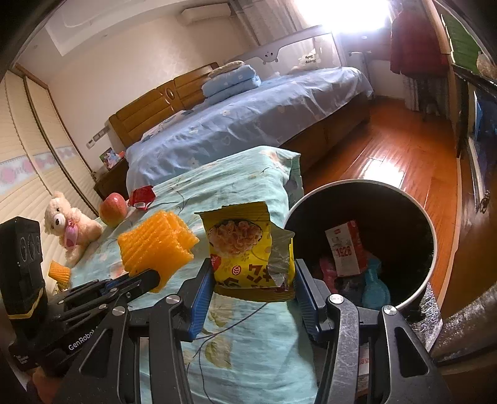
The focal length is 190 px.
Q1. what's the real distance the red-and-white carton at (346, 249) to the torn yellow snack bag at (248, 249)
(in mm)
A1. 224

Q2. For my lab report, what is the width of the torn yellow snack bag at (248, 249) (mm)?
A2. 47

